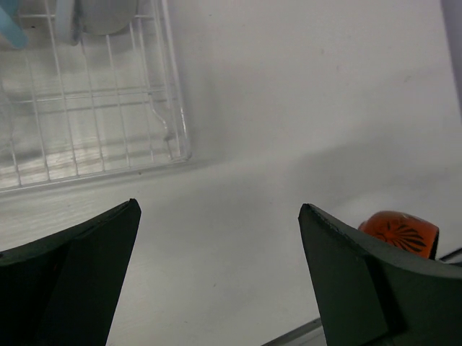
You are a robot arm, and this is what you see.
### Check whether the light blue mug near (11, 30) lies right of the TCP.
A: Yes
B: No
B

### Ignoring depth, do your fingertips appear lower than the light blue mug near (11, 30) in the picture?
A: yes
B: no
A

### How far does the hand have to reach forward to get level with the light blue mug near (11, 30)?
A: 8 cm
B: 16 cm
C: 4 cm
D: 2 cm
B

